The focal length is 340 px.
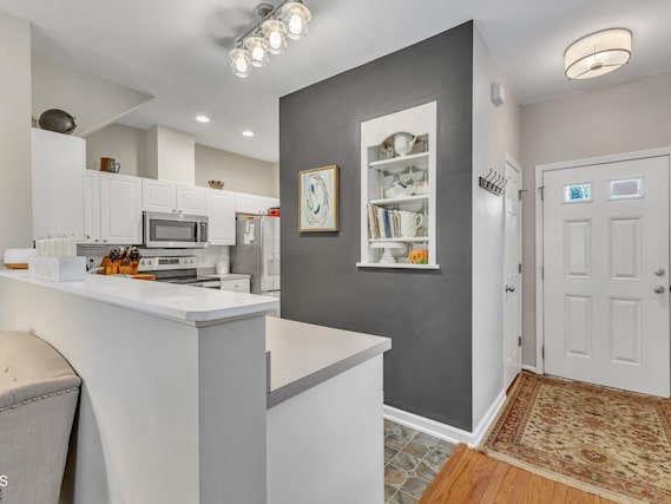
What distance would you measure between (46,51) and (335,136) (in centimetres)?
214

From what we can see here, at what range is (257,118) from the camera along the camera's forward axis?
3.64m

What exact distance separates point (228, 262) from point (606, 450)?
172 inches

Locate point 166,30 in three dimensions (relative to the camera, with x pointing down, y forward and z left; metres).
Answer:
(-1.42, 2.20, 1.08)

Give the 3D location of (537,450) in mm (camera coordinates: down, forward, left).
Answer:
(1178, 1965, -1203)

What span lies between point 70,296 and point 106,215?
266 cm

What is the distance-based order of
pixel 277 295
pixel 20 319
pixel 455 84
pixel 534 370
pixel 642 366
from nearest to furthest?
pixel 20 319 < pixel 455 84 < pixel 642 366 < pixel 534 370 < pixel 277 295

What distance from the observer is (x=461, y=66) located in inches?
79.9

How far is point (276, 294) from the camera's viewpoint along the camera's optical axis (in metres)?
4.58

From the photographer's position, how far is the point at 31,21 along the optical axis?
2171 millimetres

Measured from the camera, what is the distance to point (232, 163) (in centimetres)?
510

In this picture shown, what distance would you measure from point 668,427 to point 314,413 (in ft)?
8.72

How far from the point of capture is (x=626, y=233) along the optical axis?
273 cm

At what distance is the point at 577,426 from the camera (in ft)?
7.23

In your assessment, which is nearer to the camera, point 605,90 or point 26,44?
point 26,44

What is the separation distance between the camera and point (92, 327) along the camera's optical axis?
1.02 m

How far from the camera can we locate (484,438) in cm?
209

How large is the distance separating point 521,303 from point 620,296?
76 centimetres

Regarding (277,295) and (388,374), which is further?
(277,295)

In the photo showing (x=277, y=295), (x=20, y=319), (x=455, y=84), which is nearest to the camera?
(x=20, y=319)

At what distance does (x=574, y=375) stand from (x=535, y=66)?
2.63 metres

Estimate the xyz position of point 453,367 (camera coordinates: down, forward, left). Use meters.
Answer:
(0.72, 2.08, -0.74)

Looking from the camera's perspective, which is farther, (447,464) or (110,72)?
(110,72)
